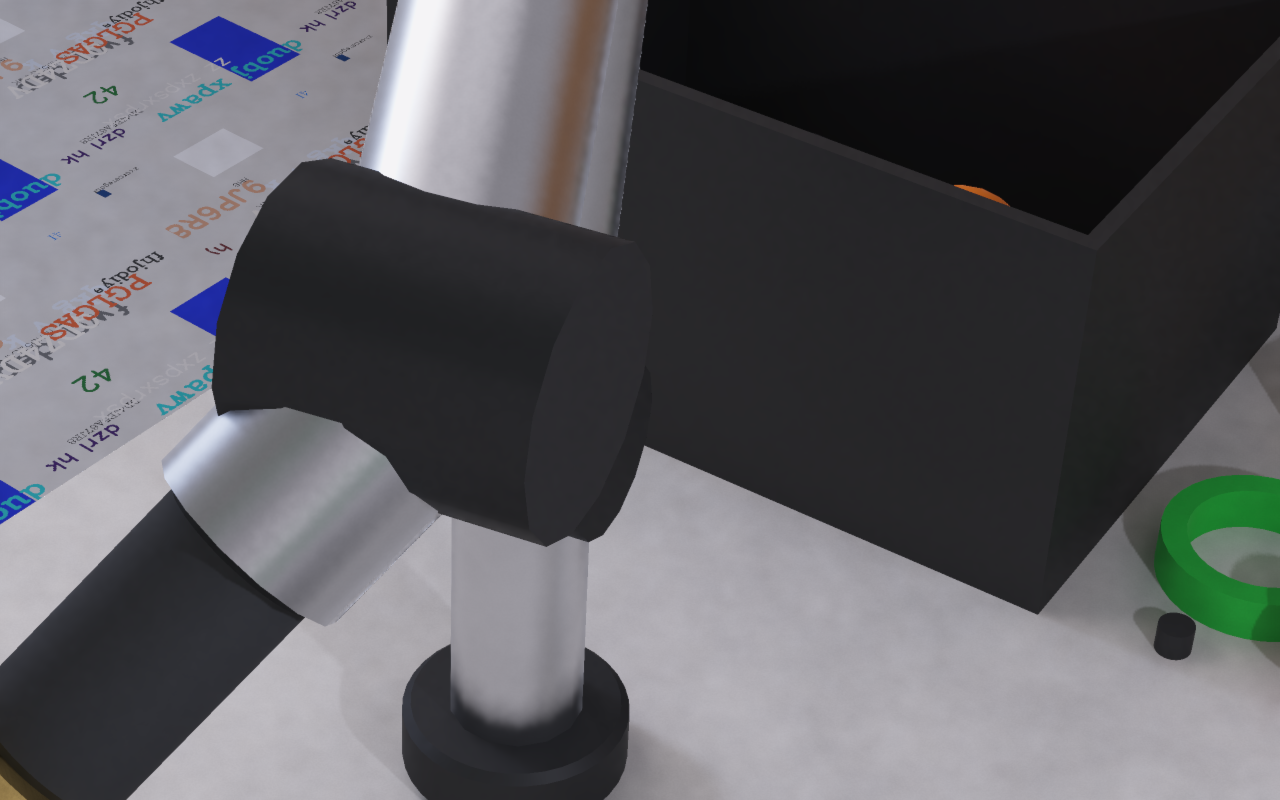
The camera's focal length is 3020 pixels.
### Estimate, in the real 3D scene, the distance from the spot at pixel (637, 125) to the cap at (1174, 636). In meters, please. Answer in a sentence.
Going straight from the spot at pixel (637, 125) to the cap at (1174, 636) covers 0.36 meters.

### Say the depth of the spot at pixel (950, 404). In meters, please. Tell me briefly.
The spot at pixel (950, 404) sits 1.47 meters from the camera.

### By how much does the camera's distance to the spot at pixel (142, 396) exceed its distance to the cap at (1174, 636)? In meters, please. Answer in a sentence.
The depth gap between the cap at (1174, 636) and the farther spot at pixel (142, 396) is 1.41 meters.

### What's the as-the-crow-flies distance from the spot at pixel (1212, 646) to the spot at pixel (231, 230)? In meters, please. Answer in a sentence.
The distance from the spot at pixel (1212, 646) to the spot at pixel (231, 230) is 1.80 meters.

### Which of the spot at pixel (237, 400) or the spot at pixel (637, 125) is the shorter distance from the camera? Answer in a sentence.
Between the spot at pixel (237, 400) and the spot at pixel (637, 125), the lens is nearest to the spot at pixel (237, 400).

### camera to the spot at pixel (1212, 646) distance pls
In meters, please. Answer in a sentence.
The spot at pixel (1212, 646) appears at a camera distance of 1.49 meters.

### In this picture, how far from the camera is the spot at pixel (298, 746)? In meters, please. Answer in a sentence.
The photo places the spot at pixel (298, 746) at a depth of 1.41 meters.

